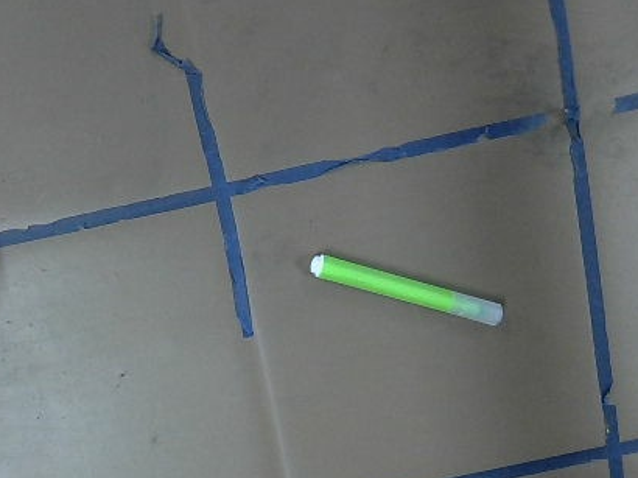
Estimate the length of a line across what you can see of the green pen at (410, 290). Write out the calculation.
Real span: about 13.6 cm
Edge pixels: (311, 263), (502, 315)
Apparent span = sqrt((502 - 311)^2 + (315 - 263)^2) = 198 px
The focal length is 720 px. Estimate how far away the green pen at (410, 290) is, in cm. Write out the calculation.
Distance = focal length * real span / apparent span = 720 * 13.6 / 198 = 49.5 cm
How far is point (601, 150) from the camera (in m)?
0.482
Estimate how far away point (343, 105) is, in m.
0.474
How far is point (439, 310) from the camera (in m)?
0.493
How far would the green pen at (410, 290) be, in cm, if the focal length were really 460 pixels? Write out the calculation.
Distance = focal length * real span / apparent span = 460 * 13.6 / 198 = 31.6 cm
